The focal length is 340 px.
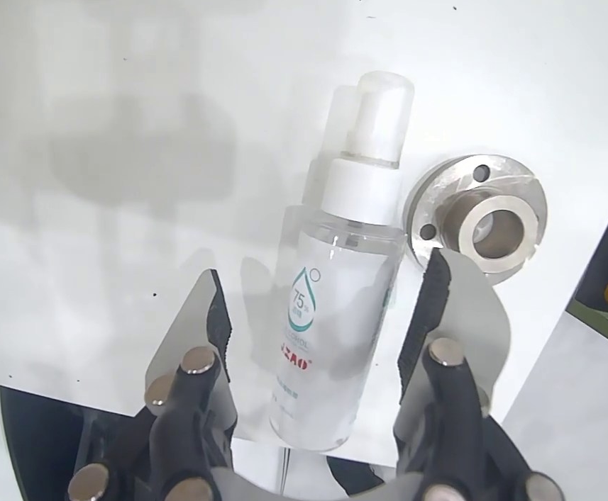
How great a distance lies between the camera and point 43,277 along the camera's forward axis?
163 millimetres

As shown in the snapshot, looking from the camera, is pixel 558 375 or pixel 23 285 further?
pixel 558 375

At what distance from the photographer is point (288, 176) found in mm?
144

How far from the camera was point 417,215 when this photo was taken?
13.6 centimetres

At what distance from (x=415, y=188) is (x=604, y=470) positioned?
140.3cm

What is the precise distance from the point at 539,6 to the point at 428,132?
2.38 inches

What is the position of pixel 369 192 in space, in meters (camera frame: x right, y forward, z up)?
(0.019, 0.104, 0.017)

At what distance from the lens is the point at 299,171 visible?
0.143 meters

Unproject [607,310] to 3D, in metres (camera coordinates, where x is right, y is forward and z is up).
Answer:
(0.640, 0.646, -0.125)

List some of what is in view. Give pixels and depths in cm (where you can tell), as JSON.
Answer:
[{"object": "metal flange", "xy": [478, 219], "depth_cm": 12.2}, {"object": "clear spray bottle", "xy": [339, 312]}]

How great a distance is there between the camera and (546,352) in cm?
81.9

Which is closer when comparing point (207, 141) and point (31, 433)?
point (207, 141)

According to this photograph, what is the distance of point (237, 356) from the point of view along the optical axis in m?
0.169

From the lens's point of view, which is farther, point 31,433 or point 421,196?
point 31,433

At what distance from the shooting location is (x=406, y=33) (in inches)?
4.99

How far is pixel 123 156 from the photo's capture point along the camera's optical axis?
146mm

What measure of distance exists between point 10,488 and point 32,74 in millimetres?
763

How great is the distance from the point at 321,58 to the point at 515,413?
1082 mm
